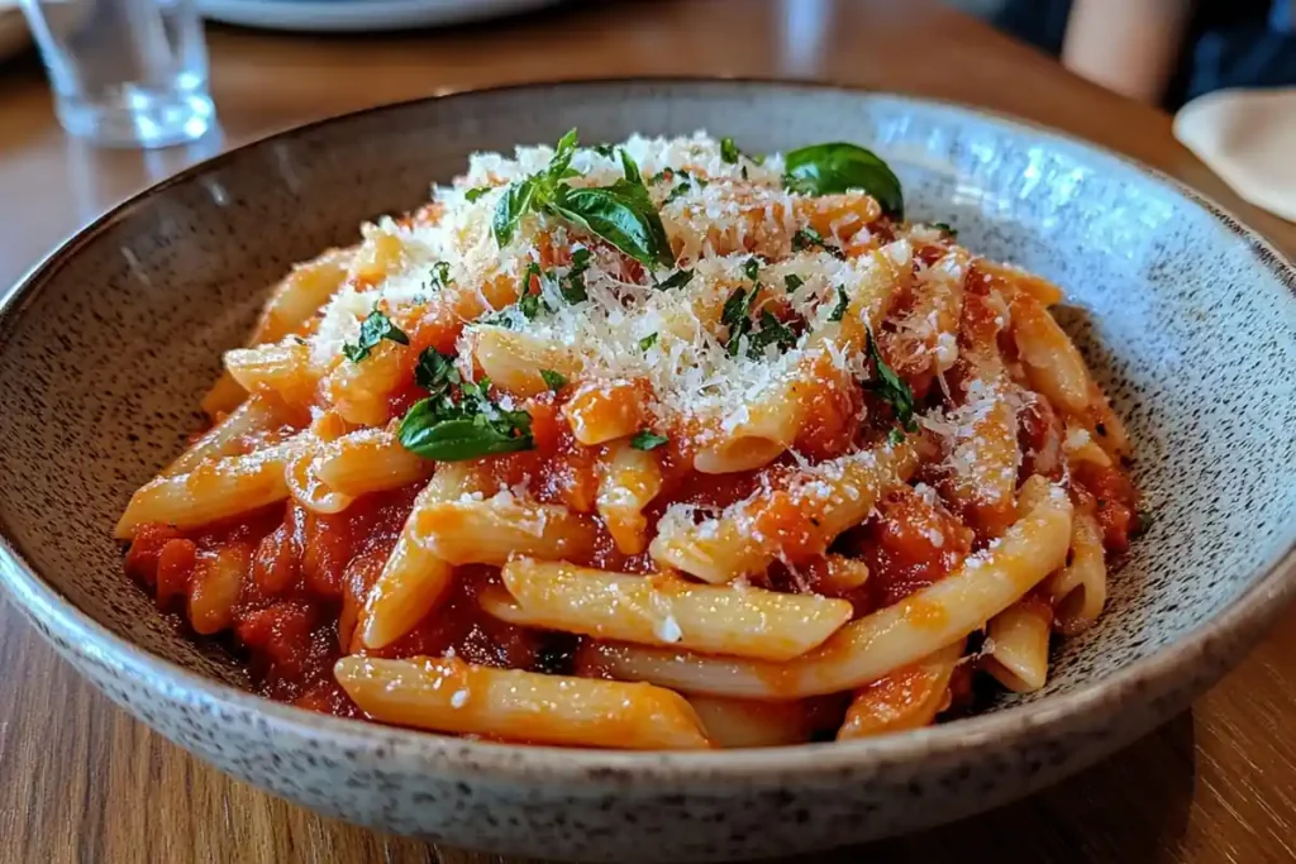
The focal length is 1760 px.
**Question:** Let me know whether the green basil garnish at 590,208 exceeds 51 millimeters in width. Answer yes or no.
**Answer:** No

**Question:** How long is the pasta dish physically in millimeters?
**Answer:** 160

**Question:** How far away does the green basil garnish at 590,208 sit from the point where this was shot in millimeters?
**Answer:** 293

